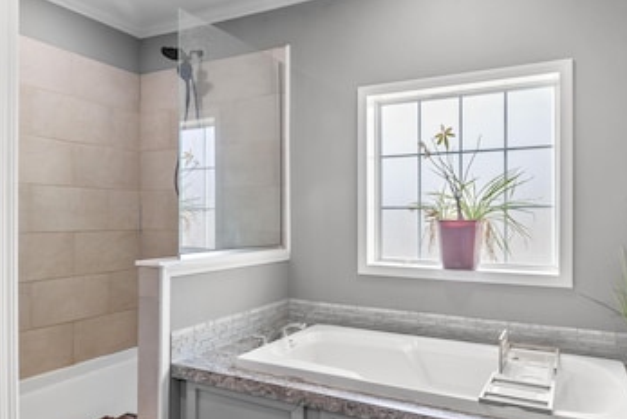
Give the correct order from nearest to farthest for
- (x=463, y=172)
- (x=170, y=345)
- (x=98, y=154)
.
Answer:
(x=170, y=345), (x=463, y=172), (x=98, y=154)

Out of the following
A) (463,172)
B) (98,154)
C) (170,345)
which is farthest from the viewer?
(98,154)

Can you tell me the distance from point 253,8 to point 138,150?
1.37 metres

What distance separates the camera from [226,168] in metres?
2.71

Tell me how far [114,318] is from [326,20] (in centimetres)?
243

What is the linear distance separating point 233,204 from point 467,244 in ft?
4.15

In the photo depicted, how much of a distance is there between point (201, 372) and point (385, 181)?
149 cm

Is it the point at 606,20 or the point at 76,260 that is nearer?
the point at 606,20

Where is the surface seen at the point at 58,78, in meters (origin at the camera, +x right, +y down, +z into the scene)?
(-1.63, -0.83, 3.08)

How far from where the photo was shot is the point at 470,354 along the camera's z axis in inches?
94.4

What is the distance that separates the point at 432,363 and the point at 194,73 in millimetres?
1945

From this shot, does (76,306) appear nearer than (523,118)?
No

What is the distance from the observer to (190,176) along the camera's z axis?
8.63 ft

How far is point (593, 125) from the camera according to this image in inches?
94.0

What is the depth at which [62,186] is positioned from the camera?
307cm

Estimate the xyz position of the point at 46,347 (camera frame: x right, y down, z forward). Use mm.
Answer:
(-1641, 846, 2915)

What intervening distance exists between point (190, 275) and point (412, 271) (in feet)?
3.93

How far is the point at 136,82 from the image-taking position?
3687 mm

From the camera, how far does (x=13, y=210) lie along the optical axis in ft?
5.05

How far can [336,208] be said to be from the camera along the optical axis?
2944mm

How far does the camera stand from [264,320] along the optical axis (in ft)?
9.36

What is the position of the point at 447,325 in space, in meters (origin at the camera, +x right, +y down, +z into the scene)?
(0.70, 0.62, 2.65)

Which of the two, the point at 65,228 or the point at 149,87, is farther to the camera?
the point at 149,87
